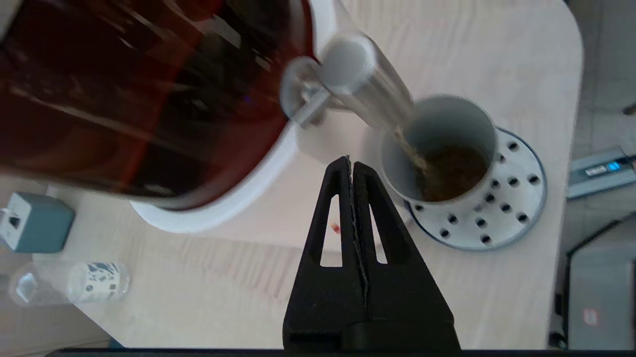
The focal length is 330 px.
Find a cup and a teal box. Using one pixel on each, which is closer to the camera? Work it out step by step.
Cup: at (446, 124), depth: about 24.4 cm
Teal box: at (35, 223), depth: about 74.5 cm
Comparison: 24.4 < 74.5
Closer to the camera: cup
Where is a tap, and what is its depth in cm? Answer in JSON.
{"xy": [358, 89], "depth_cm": 13.1}
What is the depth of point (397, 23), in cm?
44.0
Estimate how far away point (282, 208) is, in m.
0.201
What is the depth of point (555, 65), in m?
0.327
